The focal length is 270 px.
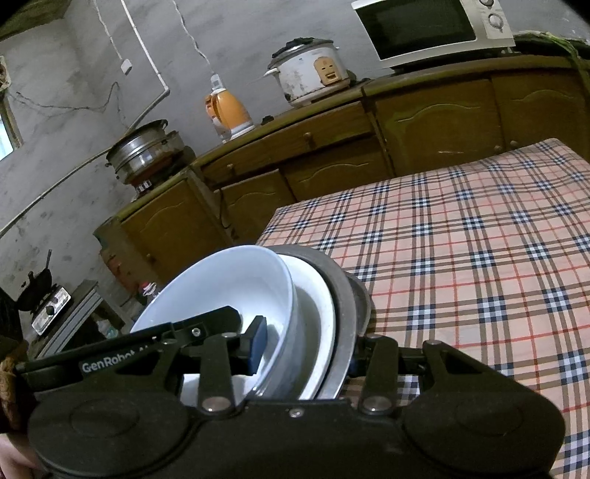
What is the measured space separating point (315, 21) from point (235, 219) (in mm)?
1027

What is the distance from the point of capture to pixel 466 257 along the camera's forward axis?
14.81 inches

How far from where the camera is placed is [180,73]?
129.6 centimetres

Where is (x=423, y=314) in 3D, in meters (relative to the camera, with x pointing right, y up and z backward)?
(0.174, -0.078, -0.342)

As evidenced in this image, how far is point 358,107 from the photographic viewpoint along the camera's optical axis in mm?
708

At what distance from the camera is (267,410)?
0.182 ft

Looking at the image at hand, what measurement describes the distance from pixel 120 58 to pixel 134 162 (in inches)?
47.08

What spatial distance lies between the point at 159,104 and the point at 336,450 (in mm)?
2022

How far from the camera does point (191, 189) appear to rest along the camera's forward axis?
1.136 metres

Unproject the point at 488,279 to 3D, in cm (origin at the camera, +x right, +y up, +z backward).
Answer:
(27.6, -3.1, -32.4)

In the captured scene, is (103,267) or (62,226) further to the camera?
(103,267)

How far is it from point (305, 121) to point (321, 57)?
292 mm

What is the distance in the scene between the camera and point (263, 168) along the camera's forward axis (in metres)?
1.004

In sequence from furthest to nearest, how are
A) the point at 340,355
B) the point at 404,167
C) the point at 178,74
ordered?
1. the point at 178,74
2. the point at 404,167
3. the point at 340,355

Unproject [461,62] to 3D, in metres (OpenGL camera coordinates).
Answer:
(0.488, 0.576, -0.547)

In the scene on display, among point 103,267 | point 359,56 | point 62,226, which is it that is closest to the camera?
point 359,56

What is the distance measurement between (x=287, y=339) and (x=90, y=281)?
64.99 inches

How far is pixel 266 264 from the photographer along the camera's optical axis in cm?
14.5

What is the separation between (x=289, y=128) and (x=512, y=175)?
67.6 cm

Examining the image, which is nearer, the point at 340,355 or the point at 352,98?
the point at 340,355

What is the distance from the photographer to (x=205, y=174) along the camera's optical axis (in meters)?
1.127

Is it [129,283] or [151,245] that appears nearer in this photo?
[151,245]

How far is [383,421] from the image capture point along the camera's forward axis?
50mm
